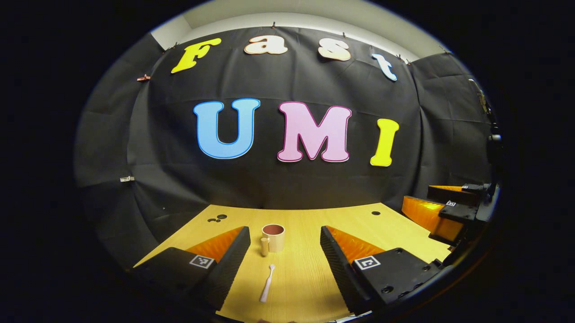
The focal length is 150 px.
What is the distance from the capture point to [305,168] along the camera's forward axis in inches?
26.58

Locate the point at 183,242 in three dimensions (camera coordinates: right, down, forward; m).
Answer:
(-0.392, 0.333, 0.357)

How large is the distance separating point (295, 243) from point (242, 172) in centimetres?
42.8

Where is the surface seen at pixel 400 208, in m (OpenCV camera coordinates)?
(0.870, 0.380, 0.800)

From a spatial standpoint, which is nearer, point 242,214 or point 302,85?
point 302,85

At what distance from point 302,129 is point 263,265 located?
24.17 inches

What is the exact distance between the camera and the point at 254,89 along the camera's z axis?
562mm

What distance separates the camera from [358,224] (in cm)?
57.2

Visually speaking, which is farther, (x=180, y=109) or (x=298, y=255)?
(x=180, y=109)

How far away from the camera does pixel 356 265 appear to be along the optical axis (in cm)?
6.3

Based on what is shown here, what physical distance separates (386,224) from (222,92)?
1.07m

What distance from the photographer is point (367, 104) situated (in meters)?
0.60

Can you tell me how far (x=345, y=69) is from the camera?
55.0cm

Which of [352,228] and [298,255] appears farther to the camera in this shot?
[352,228]

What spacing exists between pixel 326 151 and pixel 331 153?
2.8 cm

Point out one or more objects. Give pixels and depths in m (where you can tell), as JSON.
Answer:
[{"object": "pale toothbrush", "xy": [266, 290]}, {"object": "beige cup", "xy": [273, 237], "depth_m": 0.390}, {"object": "wooden desktop", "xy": [305, 278]}]

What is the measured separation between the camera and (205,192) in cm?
68.2

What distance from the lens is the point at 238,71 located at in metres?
0.53
